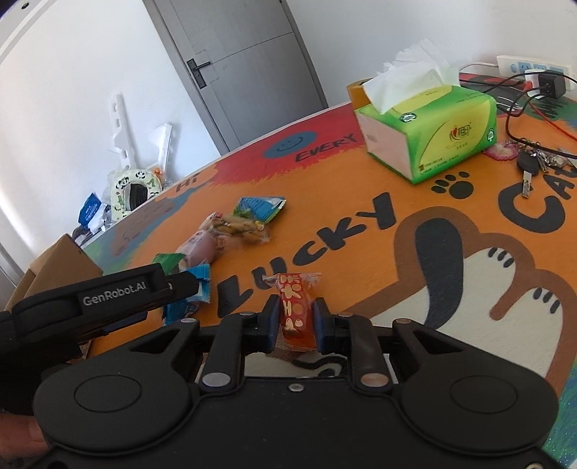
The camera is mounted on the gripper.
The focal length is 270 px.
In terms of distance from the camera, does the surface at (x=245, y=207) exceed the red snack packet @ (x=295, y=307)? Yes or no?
Yes
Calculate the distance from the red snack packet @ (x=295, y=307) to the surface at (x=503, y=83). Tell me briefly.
About 61.4 centimetres.
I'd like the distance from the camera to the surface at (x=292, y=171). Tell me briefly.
Around 34.7 centimetres.
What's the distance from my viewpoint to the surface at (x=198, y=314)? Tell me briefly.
21.0 centimetres.
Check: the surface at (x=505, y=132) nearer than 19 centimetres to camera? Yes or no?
No
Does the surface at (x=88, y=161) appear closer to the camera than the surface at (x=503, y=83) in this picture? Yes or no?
No
